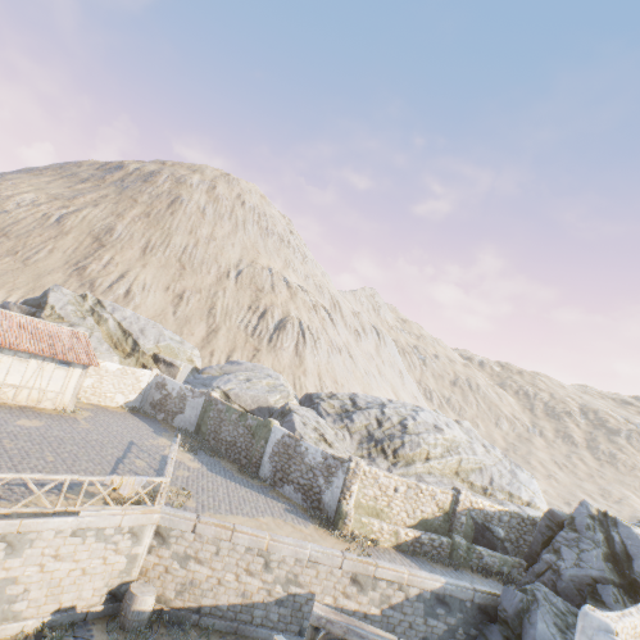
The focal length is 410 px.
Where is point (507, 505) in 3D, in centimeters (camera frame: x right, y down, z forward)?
(1092, 1087, 2629)

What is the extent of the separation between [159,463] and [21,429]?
6582 mm

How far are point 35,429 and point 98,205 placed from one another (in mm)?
62453

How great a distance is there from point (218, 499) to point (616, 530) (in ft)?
56.6

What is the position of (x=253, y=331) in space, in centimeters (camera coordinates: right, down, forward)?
(-992, 153, 5943)

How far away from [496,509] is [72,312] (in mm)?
32997

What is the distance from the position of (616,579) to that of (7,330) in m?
30.4

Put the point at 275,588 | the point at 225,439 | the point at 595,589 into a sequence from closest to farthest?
1. the point at 275,588
2. the point at 595,589
3. the point at 225,439

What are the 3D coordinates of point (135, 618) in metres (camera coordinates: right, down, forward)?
(-6.15, 9.79, 13.95)

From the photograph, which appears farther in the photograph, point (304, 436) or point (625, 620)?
point (304, 436)

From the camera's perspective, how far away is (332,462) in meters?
21.6

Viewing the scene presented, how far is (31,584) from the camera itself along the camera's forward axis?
1234cm

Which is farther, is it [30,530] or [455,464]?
[455,464]

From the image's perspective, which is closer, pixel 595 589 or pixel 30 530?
pixel 30 530

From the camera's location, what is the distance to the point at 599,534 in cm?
1959

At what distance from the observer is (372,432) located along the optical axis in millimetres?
29754

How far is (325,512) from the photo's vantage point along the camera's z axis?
2106 cm

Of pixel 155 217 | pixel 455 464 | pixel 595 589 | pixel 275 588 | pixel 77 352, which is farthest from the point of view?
pixel 155 217

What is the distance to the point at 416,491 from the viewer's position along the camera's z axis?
71.9 ft

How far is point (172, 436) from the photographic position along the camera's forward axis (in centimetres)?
2661

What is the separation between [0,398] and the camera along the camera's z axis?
69.8 feet

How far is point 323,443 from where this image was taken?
86.7ft

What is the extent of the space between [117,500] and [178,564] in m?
3.26
